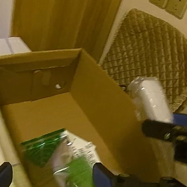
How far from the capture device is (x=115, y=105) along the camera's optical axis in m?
0.369

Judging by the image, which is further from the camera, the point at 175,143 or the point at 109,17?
the point at 109,17

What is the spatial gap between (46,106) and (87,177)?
239mm

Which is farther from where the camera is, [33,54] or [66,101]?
[66,101]

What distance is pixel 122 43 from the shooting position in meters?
0.829

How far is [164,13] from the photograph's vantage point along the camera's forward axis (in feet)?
2.362

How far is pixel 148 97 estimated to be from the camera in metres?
0.210

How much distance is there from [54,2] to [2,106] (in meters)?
0.449

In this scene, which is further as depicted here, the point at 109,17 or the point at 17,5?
the point at 109,17

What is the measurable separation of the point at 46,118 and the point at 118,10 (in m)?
0.697

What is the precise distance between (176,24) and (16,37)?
606 mm

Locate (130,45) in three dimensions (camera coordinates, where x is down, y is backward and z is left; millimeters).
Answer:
(-205, -806, -159)

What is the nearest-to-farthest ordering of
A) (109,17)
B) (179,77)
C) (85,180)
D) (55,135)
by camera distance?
1. (85,180)
2. (55,135)
3. (179,77)
4. (109,17)

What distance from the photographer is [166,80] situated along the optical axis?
0.705m

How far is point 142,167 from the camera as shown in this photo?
0.331m

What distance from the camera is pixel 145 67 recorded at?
0.771m

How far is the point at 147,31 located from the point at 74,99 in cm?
45.8

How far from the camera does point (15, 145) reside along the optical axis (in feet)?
1.102

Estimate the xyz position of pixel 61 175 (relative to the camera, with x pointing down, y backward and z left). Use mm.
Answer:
(108, -242, 41)

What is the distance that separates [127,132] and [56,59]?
200mm

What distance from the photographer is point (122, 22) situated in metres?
0.805

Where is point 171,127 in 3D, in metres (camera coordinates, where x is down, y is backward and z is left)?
(0.029, -0.172, -0.074)

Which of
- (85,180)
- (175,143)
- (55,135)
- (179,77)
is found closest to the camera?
(175,143)
